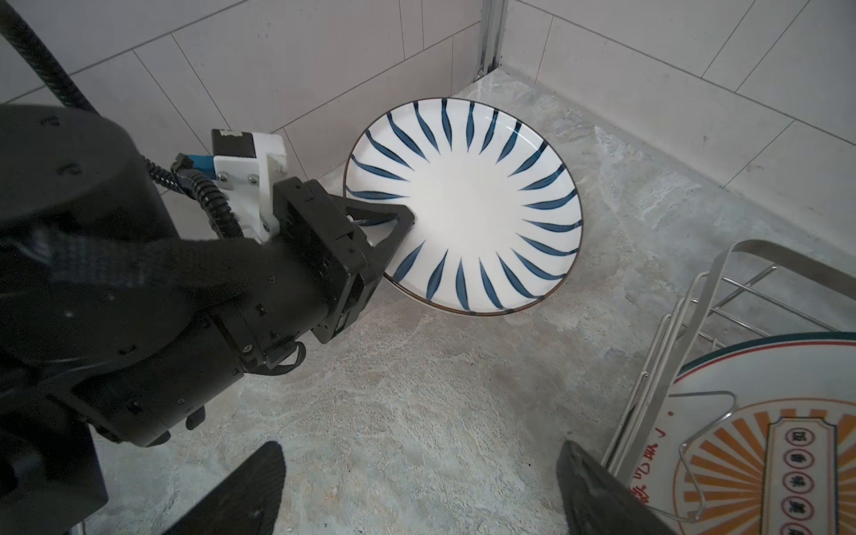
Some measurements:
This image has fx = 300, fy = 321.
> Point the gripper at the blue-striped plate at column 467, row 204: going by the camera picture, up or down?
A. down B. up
B. up
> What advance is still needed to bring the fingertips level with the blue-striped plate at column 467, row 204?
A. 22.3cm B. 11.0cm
A. 22.3cm
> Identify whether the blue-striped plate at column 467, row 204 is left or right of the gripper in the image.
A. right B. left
A. right
